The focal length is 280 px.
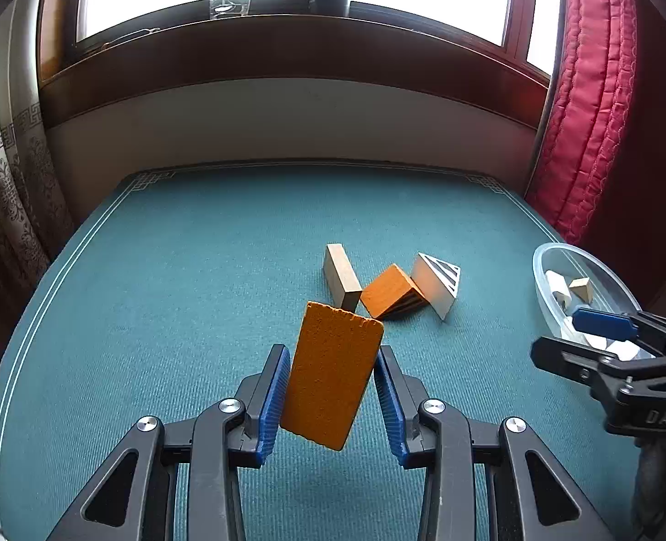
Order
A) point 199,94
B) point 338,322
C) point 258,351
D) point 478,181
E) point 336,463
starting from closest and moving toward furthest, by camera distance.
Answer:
point 338,322
point 336,463
point 258,351
point 199,94
point 478,181

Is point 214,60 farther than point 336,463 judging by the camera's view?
Yes

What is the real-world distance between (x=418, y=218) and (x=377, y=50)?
11.49 inches

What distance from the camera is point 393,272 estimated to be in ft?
0.739

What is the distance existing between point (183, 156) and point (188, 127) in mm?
59

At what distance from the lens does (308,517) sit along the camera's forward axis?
0.110 m

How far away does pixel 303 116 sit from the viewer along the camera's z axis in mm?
430

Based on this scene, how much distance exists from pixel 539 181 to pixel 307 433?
22.79 inches

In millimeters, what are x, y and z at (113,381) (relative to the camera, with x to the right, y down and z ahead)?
(-164, 82, 151)

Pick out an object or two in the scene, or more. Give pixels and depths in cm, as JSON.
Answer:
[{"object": "orange wooden block", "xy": [331, 374], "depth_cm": 9.8}]

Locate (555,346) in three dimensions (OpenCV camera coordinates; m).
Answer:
(0.116, 0.038, 0.109)

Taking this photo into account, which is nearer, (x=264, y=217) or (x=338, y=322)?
(x=338, y=322)

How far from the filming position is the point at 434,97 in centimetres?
42.0

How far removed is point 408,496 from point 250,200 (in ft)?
1.175

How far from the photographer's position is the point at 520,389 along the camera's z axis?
176 millimetres

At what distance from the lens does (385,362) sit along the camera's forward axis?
105 millimetres

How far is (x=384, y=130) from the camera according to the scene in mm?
464

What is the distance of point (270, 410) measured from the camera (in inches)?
3.09
